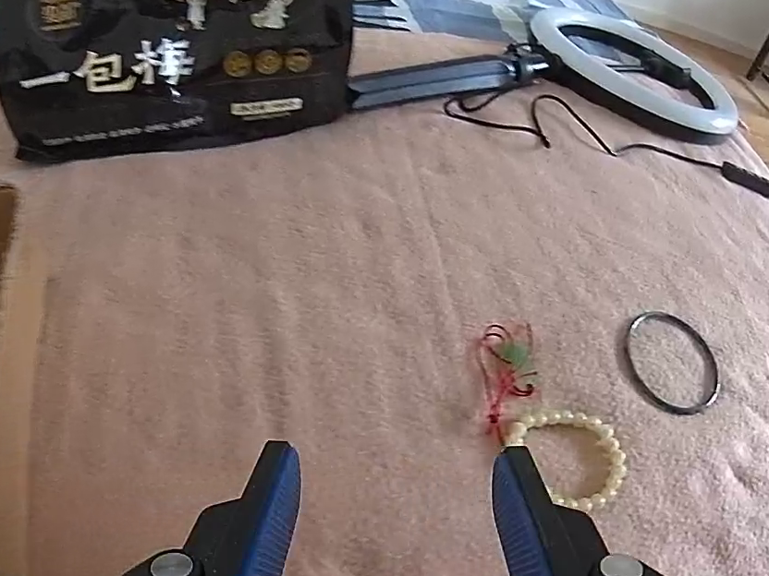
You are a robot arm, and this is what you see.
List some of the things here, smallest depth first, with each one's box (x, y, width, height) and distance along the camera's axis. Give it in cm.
- pearl bracelet: [504, 409, 124, 103]; 26.2 cm
- white ring light: [531, 9, 207, 132]; 51.8 cm

